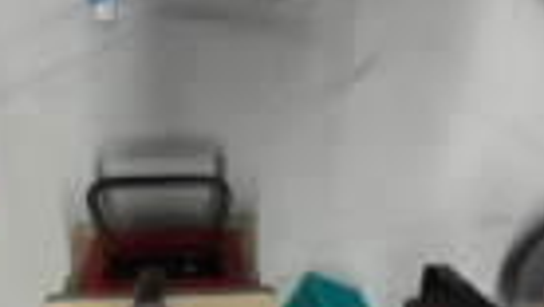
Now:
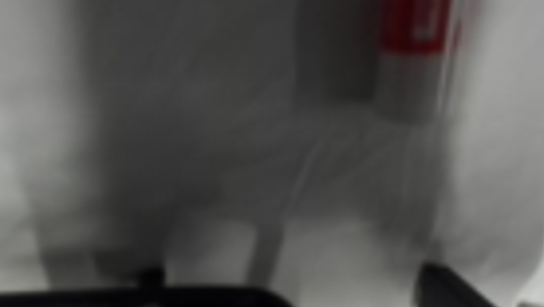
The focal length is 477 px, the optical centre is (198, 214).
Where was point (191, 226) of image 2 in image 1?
[202, 47]
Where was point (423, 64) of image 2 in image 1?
out of view
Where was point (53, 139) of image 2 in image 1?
[152, 0]
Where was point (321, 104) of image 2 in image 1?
out of view
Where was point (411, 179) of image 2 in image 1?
[294, 32]
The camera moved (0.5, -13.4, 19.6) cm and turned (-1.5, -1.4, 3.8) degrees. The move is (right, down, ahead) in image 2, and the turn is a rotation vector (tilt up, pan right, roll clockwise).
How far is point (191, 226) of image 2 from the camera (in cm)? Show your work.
In image 1: (202, 47)
Lens distortion: small
Corrected for the turn = (202, 47) rotated by (1.5, 1.4, -3.8) degrees = (202, 33)
Disparity in y = 33 - 226 = -193 px
Pixels from centre = 33 - 214 = -181 px
Depth = (focal length × move down - pixels from centre × move ahead) / disparity = (477 × (-13.4) - (-181) × 19.6) / (-193) = (-6391.8 - (-3547.6)) / (-193) = -2844.2 / (-193) = 14.7 cm
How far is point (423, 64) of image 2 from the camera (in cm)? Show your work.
In image 1: out of view, so can't triangulate
Depth ≈ 11.1 cm
